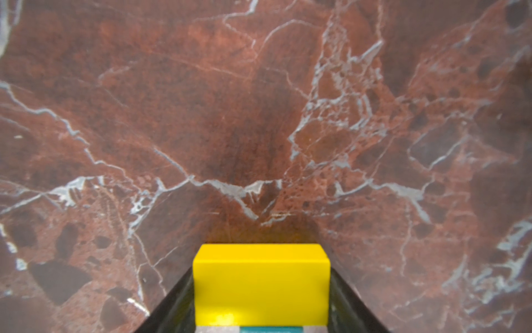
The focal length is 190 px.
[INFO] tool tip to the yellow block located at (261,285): 15 millimeters.
